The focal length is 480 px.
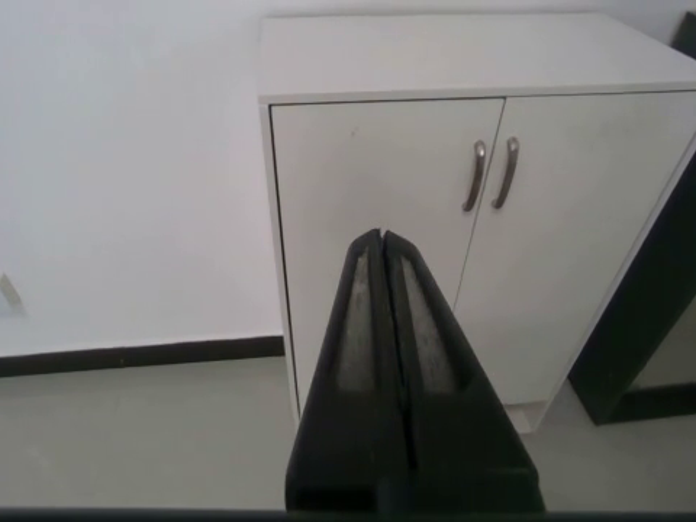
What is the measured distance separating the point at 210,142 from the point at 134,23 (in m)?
0.18

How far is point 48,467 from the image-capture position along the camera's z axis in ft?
2.93

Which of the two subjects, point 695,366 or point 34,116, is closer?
point 34,116

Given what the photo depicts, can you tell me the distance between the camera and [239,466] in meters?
0.90

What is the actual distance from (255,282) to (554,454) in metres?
0.68

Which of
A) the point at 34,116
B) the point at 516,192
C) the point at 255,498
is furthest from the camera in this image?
the point at 255,498

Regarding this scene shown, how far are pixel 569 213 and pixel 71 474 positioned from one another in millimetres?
963

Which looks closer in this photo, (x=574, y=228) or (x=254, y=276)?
(x=574, y=228)

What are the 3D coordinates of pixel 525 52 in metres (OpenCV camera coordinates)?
(0.197, -0.231, 0.532)

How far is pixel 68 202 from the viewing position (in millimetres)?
767

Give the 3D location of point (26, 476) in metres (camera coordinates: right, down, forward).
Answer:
(-0.606, 0.406, 0.880)

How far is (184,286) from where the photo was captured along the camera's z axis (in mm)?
914

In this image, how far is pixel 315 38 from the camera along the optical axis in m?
0.56

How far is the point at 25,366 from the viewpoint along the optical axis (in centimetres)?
99.6

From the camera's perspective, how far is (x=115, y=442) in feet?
3.03

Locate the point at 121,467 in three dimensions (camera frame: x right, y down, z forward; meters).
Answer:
(-0.434, 0.395, 0.894)

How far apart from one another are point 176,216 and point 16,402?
571 mm

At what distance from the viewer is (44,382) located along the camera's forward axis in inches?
39.67

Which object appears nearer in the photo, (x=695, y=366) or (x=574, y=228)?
(x=574, y=228)

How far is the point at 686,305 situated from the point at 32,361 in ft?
4.01

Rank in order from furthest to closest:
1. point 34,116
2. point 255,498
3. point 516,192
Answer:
point 255,498 → point 34,116 → point 516,192

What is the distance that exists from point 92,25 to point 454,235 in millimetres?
535

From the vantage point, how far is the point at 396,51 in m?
0.52
